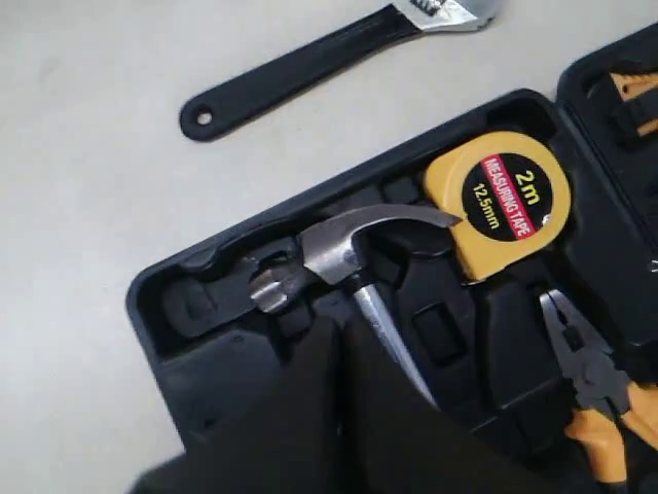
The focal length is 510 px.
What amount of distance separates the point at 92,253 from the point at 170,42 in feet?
0.403

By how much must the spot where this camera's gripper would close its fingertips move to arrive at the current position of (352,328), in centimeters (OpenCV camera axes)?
(0.4, -1.2, -1.1)

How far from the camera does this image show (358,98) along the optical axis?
277mm

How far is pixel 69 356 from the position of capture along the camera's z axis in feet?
0.830

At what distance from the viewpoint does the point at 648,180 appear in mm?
245

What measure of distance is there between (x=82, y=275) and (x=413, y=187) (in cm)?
17.3

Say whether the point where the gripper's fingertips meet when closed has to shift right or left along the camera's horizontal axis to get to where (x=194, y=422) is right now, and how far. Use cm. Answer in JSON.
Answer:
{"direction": "left", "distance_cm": 5.8}

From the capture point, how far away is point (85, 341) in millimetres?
254

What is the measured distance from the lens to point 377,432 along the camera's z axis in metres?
0.070

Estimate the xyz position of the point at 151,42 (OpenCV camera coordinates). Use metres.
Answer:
(-0.098, -0.103, 0.284)

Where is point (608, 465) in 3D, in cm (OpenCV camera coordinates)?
(12.1, 10.2, 22.0)

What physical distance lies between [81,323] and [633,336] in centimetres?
25.9

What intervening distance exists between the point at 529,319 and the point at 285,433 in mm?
186

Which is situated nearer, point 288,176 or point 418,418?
point 418,418

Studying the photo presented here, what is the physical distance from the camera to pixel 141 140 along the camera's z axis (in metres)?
0.273

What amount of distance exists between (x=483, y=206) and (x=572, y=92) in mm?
76

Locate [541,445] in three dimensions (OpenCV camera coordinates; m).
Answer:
(0.094, 0.096, 0.225)

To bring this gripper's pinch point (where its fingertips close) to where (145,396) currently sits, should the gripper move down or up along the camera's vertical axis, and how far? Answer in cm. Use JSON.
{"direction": "down", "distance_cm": 4.9}

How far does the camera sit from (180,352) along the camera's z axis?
228 mm

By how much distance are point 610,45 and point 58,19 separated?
298 millimetres

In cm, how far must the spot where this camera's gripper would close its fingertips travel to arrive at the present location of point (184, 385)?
12.5

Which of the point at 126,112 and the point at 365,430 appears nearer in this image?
the point at 365,430

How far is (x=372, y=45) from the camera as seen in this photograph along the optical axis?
0.276 m

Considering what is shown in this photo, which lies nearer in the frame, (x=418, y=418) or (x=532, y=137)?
(x=418, y=418)

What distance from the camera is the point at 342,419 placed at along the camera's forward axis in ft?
0.343
